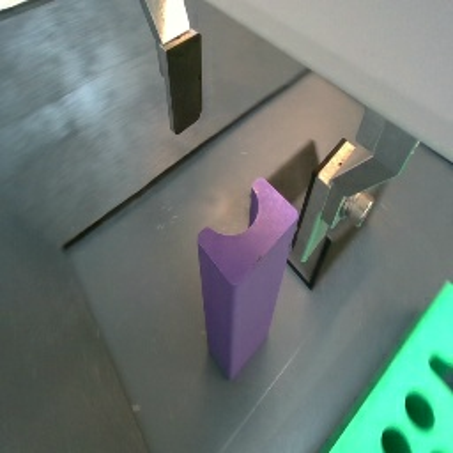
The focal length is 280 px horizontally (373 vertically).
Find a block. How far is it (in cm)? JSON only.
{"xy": [241, 275], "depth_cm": 15.8}
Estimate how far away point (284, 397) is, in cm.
26.8
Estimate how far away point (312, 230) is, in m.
0.121
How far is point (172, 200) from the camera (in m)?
0.380
